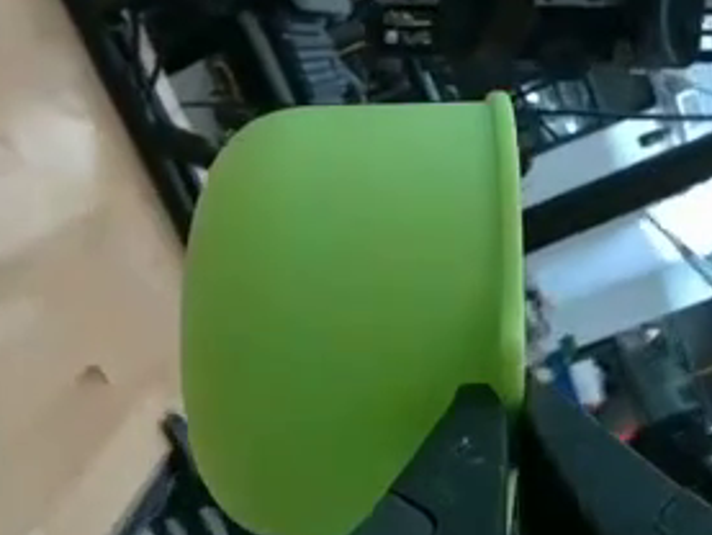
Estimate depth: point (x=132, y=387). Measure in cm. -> 63.8 cm
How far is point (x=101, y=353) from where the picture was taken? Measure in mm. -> 613 mm
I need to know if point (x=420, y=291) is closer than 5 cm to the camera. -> No
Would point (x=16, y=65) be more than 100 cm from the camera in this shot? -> No
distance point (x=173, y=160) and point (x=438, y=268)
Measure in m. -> 0.750 m
